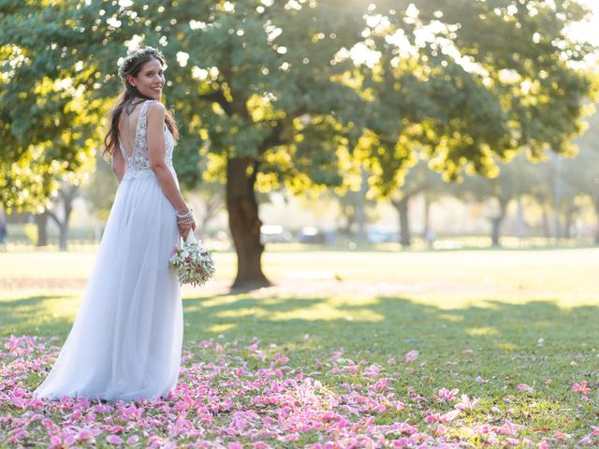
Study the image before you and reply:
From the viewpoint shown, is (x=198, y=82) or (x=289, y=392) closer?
(x=289, y=392)

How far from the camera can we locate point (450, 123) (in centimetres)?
1953

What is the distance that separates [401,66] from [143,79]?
14326 millimetres

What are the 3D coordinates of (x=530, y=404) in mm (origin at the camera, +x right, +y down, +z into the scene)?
(1759, 1374, 6562)

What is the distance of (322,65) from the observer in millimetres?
17562

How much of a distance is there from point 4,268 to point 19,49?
13065 millimetres

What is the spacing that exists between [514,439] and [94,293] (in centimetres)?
310

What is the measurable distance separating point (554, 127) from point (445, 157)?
10.4 ft

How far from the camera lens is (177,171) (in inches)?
664

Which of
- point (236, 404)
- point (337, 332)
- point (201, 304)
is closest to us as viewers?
point (236, 404)

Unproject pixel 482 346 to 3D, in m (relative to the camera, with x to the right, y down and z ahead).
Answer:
(2.18, 1.45, 10.23)

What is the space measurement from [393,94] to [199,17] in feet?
14.4

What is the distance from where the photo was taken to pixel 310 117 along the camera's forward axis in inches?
796

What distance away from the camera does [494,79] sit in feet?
66.6

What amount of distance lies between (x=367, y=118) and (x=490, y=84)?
14.5ft

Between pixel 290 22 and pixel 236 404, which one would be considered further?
pixel 290 22

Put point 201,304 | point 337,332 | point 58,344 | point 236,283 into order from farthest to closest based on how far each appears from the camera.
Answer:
point 236,283 → point 201,304 → point 337,332 → point 58,344

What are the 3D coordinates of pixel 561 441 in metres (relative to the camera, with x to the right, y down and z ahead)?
(1.65, 1.37, 5.43)

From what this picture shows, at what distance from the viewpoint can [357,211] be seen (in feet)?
221

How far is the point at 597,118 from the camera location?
211 ft

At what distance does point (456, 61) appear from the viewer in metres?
18.2

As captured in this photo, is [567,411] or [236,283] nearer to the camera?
[567,411]

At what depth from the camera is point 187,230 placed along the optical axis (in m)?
6.36
